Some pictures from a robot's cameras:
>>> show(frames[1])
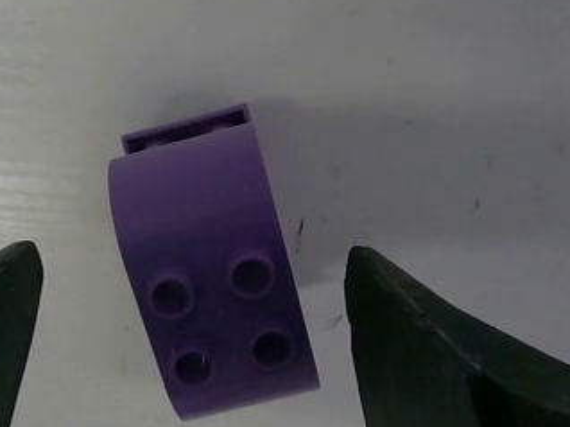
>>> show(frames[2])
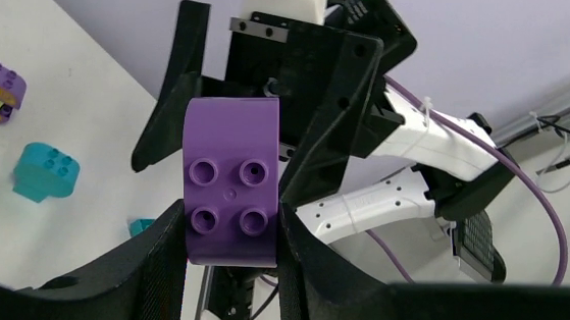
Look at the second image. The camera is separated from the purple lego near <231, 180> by 131 millimetres.
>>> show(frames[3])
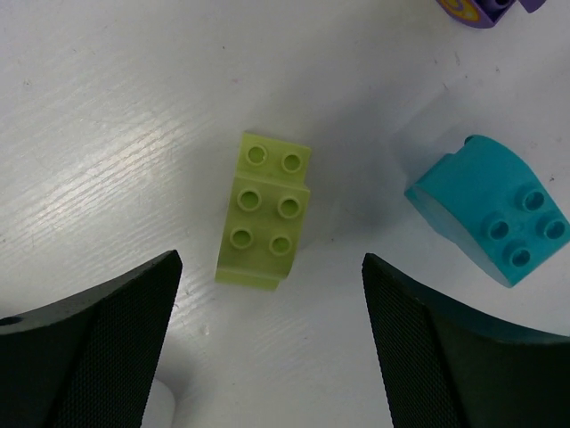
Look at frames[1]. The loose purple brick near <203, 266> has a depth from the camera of 137 millimetres.
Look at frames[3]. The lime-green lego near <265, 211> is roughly 30 millimetres across.
